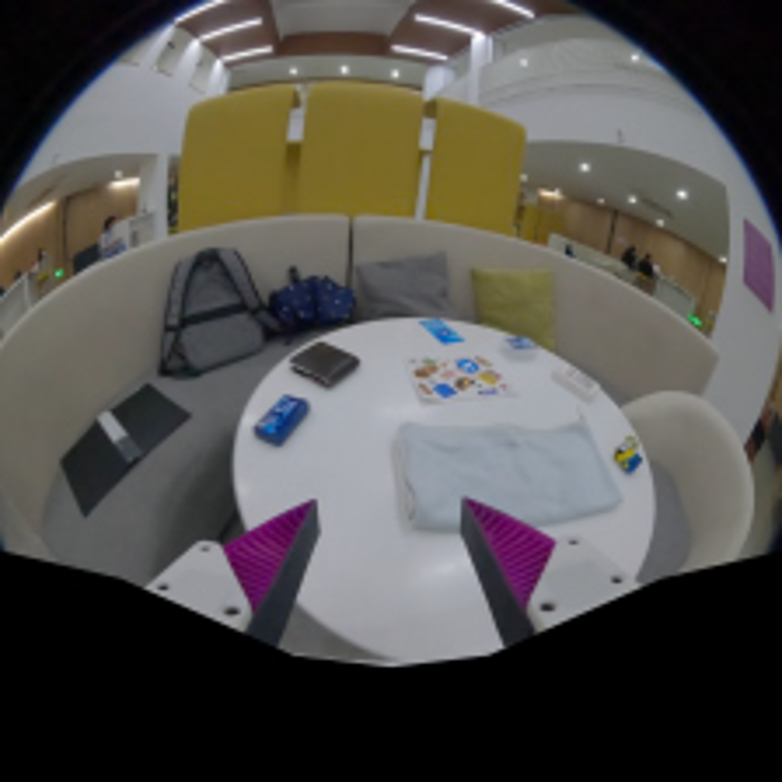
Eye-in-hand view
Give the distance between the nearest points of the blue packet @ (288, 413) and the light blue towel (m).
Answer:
About 0.156 meters.
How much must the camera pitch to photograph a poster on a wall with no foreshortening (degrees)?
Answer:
About 37 degrees.
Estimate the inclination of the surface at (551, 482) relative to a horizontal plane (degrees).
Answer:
About 2 degrees.
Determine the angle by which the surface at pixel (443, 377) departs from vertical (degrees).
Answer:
About 89 degrees.
